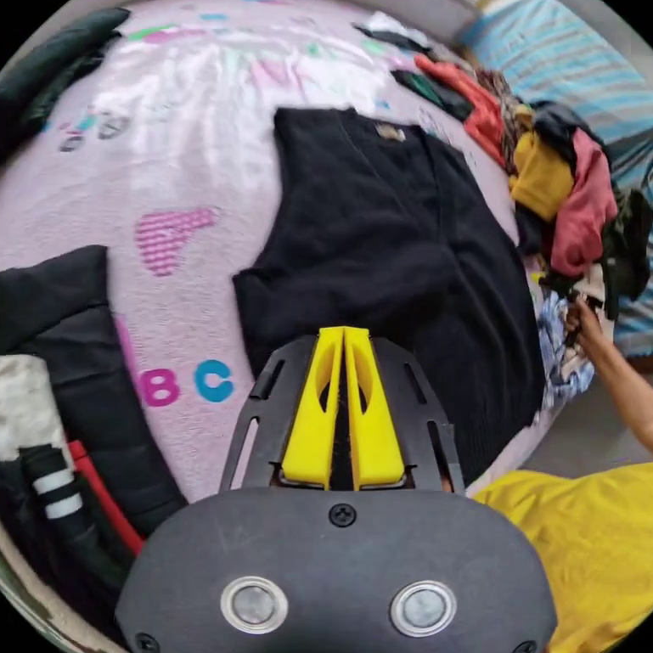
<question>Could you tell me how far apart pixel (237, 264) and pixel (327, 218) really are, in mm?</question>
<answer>114 mm.</answer>
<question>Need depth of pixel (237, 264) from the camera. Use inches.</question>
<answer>8.9 in.</answer>
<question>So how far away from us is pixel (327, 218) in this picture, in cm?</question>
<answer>25.9 cm.</answer>
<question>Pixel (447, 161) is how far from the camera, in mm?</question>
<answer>368 mm.</answer>
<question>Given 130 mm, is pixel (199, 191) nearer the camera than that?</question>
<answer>No.</answer>
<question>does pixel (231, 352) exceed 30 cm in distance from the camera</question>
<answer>No.</answer>
